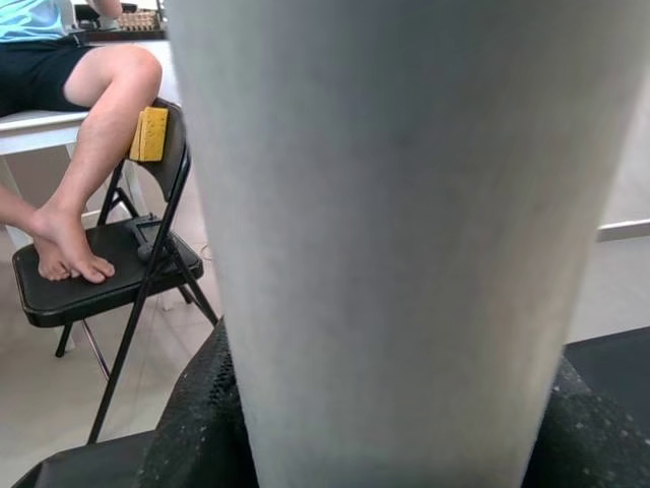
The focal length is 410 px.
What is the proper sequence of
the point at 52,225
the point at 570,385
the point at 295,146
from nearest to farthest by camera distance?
the point at 295,146
the point at 570,385
the point at 52,225

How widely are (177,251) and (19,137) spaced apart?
41.9 cm

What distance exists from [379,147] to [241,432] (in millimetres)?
48

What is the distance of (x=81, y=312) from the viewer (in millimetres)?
774

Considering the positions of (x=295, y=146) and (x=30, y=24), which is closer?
(x=295, y=146)

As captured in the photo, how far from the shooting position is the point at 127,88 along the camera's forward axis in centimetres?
85.1

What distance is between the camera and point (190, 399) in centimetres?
6.2

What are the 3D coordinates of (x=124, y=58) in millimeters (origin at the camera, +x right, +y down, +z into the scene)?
(-429, -394, 876)

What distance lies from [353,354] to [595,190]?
0.035 meters

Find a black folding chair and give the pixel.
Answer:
[112,276]

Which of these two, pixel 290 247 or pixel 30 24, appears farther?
pixel 30 24

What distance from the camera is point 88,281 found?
0.812 metres

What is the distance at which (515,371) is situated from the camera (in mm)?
56

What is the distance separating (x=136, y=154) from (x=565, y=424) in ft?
3.040

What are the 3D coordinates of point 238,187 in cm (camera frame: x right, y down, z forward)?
(-1.0, -0.7, 5.0)

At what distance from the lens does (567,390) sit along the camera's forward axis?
0.209 feet

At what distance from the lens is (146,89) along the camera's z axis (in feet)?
2.854

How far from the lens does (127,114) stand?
2.770 feet
